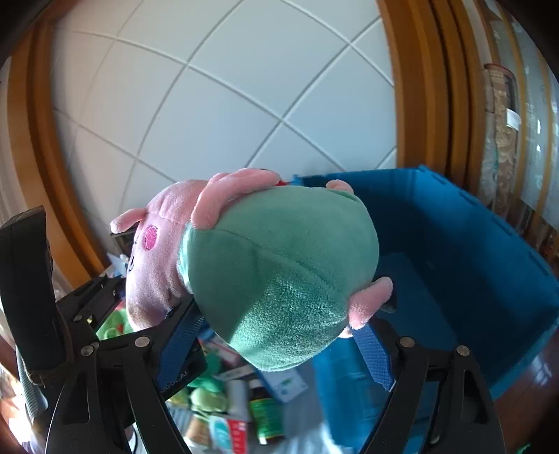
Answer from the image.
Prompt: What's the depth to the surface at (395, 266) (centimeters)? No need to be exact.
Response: Somewhere near 61 centimeters.

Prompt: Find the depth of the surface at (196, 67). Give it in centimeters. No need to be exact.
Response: It's roughly 55 centimeters from the lens.

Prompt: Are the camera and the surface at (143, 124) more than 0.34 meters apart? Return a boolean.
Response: True

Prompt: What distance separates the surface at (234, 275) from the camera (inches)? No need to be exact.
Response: Estimated at 3 inches.

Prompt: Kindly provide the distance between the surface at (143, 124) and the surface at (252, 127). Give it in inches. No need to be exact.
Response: That's roughly 17 inches.

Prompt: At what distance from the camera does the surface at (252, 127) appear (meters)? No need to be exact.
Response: 0.69 meters or so.

